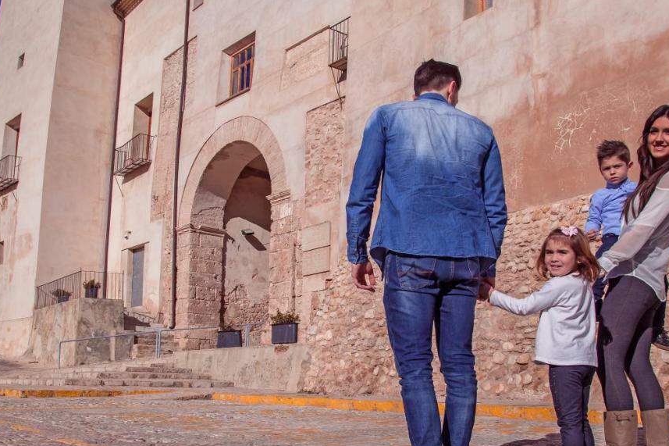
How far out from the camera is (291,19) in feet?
52.8

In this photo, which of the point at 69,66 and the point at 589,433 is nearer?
the point at 589,433

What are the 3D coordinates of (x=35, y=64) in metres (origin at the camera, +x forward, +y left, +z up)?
(22.94, 8.20, 4.34)

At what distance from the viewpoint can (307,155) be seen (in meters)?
15.1

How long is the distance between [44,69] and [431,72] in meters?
20.7

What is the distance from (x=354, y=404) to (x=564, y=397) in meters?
5.61

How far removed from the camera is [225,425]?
6.01m

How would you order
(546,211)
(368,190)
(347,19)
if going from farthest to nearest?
(347,19), (546,211), (368,190)

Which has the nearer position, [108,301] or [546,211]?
[546,211]

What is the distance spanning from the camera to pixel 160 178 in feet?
64.5

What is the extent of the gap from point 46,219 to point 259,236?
18.4 ft

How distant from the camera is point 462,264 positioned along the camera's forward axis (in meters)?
3.17

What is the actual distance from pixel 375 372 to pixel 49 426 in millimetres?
6624

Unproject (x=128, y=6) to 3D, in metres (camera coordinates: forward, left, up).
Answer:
(22.55, 5.55, 5.82)

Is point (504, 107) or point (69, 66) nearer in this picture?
point (504, 107)

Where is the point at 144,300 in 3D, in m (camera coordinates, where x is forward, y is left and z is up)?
(19.32, 4.34, -1.77)

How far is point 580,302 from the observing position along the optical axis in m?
3.37

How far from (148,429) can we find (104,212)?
1703 centimetres

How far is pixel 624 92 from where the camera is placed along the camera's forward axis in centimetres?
917

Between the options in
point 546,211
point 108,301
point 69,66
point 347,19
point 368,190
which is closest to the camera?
point 368,190

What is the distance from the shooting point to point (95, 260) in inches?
841

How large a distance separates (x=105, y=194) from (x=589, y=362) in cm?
1976

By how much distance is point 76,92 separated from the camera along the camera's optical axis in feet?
71.4
